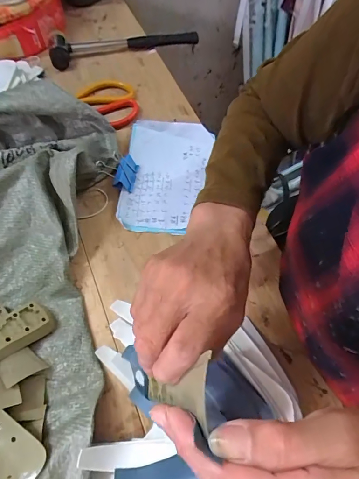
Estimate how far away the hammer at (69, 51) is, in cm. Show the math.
Opposite edges: (48, 44), (197, 43)
Actual span across the view: about 27.3 cm
Span in pixels = sqrt((197 - 48)^2 + (44 - 43)^2) = 149 px
Focal length: about 330 px
Distance = focal length * actual span / span in pixels = 330 * 27.3 / 149 = 60.5 cm
